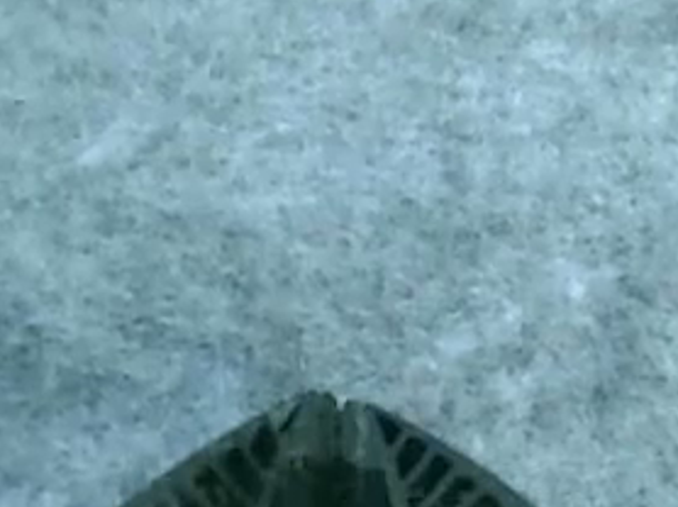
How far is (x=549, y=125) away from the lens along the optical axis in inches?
6.18

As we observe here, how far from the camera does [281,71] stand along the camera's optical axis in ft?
0.502

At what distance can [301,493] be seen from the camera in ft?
0.369

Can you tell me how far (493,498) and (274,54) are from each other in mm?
73

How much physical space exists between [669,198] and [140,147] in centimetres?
7.5

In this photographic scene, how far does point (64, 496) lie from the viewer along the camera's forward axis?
0.138 metres

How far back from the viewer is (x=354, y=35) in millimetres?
156

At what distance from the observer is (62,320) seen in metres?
0.143

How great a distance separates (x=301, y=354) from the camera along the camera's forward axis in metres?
0.146

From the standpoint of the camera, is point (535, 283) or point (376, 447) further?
point (535, 283)

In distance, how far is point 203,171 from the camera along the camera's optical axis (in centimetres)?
14.9

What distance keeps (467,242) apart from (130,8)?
2.22 inches

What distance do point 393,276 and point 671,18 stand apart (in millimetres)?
60

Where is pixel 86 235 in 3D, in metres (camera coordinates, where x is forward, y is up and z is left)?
(0.145, 0.002, 0.033)

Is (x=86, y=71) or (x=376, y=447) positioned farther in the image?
(x=86, y=71)

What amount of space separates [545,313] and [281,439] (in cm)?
5.0

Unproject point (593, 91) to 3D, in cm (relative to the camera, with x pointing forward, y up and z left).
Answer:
(15.9, 2.4, -3.8)

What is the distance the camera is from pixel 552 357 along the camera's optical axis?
15.0 cm

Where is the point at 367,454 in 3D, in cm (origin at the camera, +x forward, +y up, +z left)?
(11.3, -2.1, -0.3)

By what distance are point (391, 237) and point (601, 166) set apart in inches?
1.30
